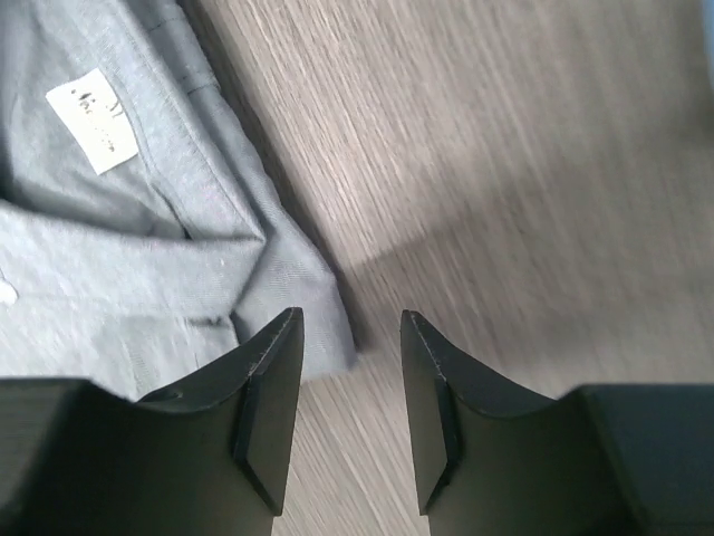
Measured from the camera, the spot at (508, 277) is 0.158 metres away.
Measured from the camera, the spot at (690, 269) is 0.140 metres away.
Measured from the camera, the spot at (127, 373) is 0.206 metres away.
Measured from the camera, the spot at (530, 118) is 0.141 metres away.
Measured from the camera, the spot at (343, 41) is 0.151 metres away.
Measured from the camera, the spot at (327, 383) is 0.196 metres away.
